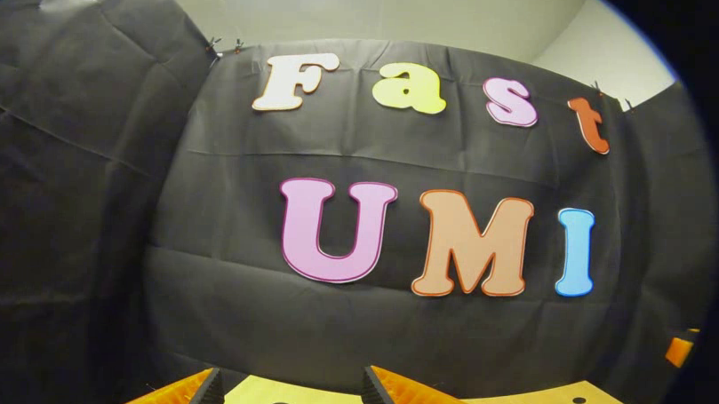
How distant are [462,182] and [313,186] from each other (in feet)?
1.340

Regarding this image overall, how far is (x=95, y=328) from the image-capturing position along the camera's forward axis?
0.361 meters

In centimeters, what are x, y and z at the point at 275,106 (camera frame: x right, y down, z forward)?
(-26.0, -36.8, 85.5)

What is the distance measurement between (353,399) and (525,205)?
0.753 meters

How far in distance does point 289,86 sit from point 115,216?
28.55 inches

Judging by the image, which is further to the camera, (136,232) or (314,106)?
(314,106)

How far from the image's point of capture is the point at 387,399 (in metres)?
0.090

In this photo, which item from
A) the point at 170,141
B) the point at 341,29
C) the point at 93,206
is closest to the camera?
the point at 93,206

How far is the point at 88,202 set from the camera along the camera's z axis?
0.402 metres

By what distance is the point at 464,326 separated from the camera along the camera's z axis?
644 mm

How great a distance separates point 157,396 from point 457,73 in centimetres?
119.7

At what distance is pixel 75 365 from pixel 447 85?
4.590ft

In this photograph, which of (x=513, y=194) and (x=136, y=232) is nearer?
(x=136, y=232)

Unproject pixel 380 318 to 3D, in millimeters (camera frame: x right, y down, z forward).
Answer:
(63, 316, 633)

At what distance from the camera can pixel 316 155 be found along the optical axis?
766 mm

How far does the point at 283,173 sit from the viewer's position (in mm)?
746

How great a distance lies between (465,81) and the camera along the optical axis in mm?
923

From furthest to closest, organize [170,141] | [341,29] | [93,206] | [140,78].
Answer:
[341,29] → [170,141] → [140,78] → [93,206]

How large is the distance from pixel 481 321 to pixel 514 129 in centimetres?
69.1

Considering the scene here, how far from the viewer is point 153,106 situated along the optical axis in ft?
2.086

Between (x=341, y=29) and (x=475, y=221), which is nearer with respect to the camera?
(x=475, y=221)

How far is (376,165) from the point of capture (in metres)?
0.751

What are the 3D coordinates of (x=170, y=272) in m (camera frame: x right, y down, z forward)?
(-0.502, 0.207, 0.608)
